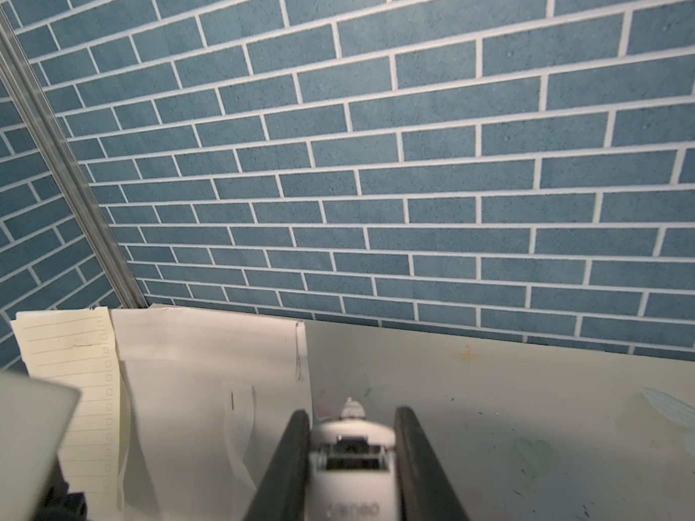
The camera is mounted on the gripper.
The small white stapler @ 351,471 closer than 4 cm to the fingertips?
Yes.

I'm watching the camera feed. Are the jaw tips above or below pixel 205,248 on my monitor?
Below.

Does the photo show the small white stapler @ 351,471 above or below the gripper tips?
Below.

